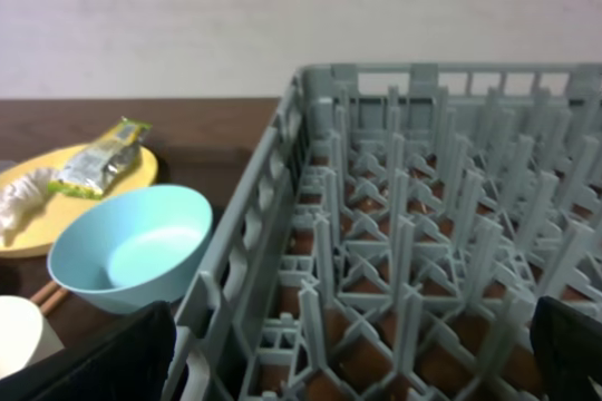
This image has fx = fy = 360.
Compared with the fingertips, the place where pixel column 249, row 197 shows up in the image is higher.
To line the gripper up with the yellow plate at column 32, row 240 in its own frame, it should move 11.9 inches to the left and 4.3 inches down.
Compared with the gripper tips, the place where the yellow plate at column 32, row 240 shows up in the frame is higher.
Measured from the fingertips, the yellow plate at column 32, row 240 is 15.4 inches away.
